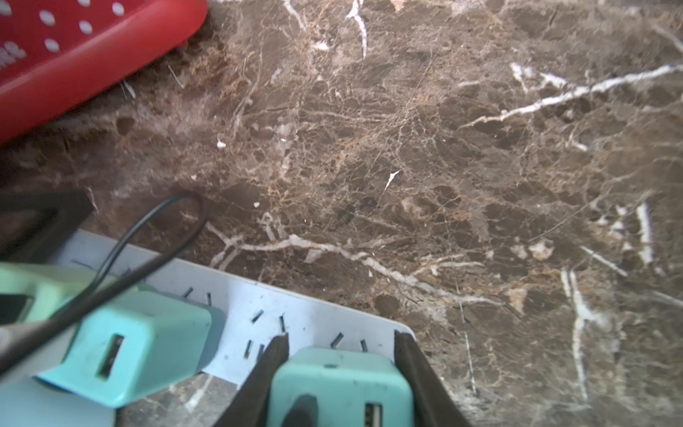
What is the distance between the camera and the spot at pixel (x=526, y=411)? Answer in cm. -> 14.2
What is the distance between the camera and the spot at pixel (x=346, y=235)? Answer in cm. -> 17.1
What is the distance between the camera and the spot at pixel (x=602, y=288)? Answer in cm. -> 15.6
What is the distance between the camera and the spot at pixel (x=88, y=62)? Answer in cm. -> 17.4
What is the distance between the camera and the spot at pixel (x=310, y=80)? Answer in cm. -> 20.2
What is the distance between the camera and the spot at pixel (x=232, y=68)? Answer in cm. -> 20.8
